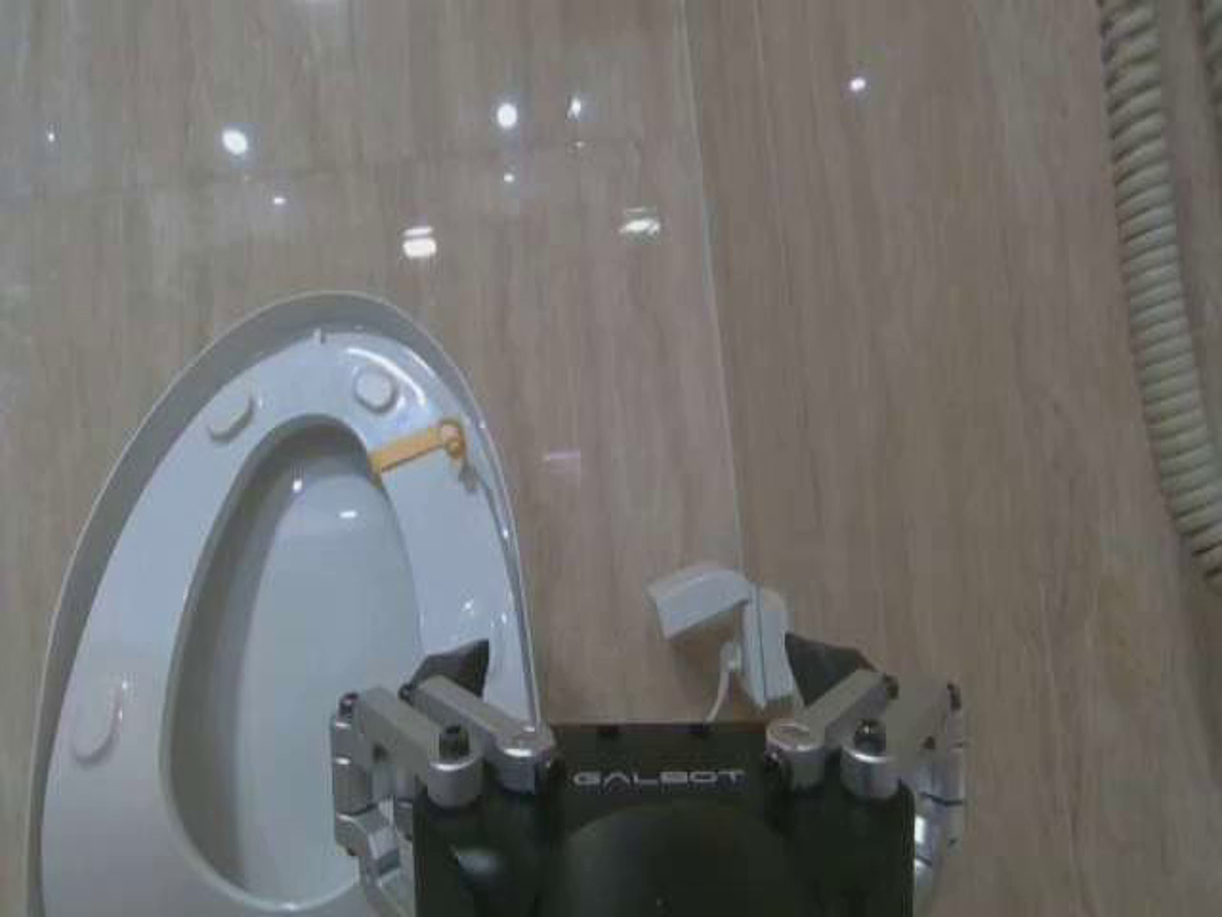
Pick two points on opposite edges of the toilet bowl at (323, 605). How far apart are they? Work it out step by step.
Real size ≈ 38.5 cm
Edges: (60, 605), (524, 605)
Apparent size = 524 - 60 = 464 px
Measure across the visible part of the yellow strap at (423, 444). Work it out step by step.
Real size ≈ 8.9 cm
Edges: (368, 453), (465, 439)
Apparent size = √((465 - 368)² + (453 - 439)²) = 98 px
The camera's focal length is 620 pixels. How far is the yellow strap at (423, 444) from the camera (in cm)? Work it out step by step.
Distance from the camera = focal length × real size / apparent size = 620 × 8.9 / 98 = 56.3 cm
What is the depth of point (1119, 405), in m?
0.295
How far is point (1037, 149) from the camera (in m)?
0.331
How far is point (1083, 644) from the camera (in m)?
0.329
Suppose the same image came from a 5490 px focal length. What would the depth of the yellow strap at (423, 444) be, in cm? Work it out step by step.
Distance from the camera = focal length × real size / apparent size = 5490 × 8.9 / 98 = 498.6 cm
